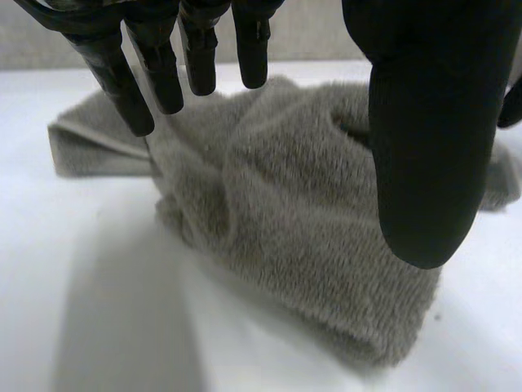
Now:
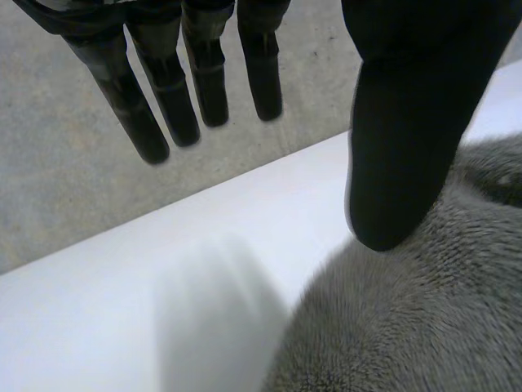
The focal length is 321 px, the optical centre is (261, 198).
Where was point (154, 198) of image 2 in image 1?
[41, 59]
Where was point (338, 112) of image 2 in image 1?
[230, 44]
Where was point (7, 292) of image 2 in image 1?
out of view
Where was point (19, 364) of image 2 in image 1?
out of view
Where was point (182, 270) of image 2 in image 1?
[32, 106]
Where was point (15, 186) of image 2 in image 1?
out of view
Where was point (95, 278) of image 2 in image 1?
out of view
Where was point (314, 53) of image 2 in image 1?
out of view
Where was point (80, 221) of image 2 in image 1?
out of view
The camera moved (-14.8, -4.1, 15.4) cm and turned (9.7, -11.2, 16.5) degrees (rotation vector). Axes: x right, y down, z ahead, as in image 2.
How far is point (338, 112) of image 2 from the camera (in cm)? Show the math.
Match in image 1: (230, 44)
Lens distortion: small
With the camera's turn undone = (230, 44) rotated by (-9.7, 11.2, -16.5) degrees = (260, 112)
Shift in x = 260 - 338 = -78 px
Pixels from centre = 260 - 261 = -1 px
Depth = (focal length * move right - pixels from centre * move ahead) / shift = (321 * (-14.8) - (-1) * 15.4) / (-78) = (-4750.8 - (-15.4)) / (-78) = -4735.4 / (-78) = 60.7 cm
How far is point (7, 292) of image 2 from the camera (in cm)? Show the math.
Match in image 1: out of view, so can't triangulate
Depth by eye ~ 42.1 cm
